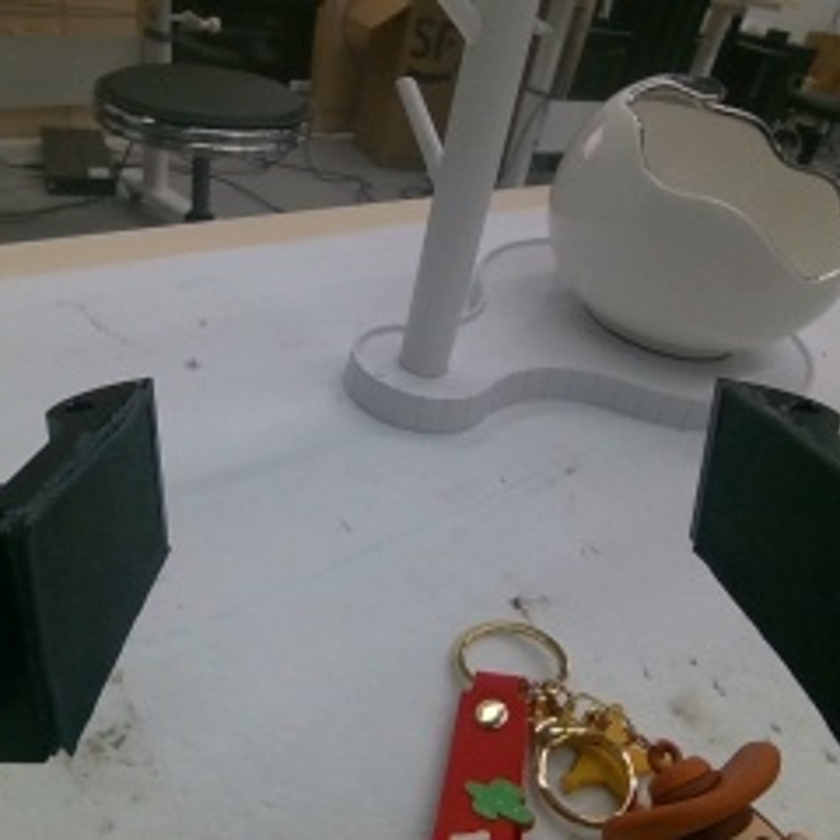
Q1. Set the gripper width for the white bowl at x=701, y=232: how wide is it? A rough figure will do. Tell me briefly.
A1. My estimate is 12 cm.

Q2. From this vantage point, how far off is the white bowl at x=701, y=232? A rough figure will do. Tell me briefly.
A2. 29 cm.

